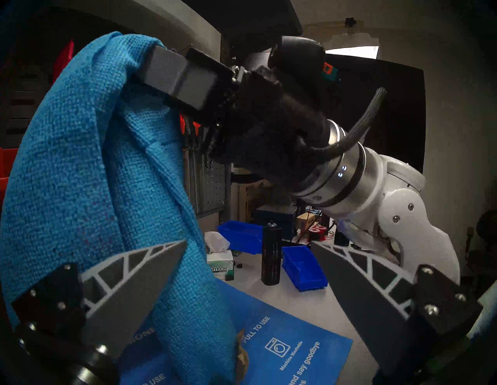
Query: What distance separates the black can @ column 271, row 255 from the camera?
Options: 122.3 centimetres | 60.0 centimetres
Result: 60.0 centimetres
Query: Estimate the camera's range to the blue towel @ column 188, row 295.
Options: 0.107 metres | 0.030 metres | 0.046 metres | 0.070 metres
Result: 0.107 metres
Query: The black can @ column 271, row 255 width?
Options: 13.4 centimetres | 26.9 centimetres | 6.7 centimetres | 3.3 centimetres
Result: 6.7 centimetres
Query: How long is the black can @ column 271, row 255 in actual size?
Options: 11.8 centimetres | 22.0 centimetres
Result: 22.0 centimetres
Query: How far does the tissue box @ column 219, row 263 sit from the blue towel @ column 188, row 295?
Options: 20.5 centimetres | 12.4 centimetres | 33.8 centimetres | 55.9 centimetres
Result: 55.9 centimetres
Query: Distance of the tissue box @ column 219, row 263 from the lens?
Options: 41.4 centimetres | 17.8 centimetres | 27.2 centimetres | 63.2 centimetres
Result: 63.2 centimetres
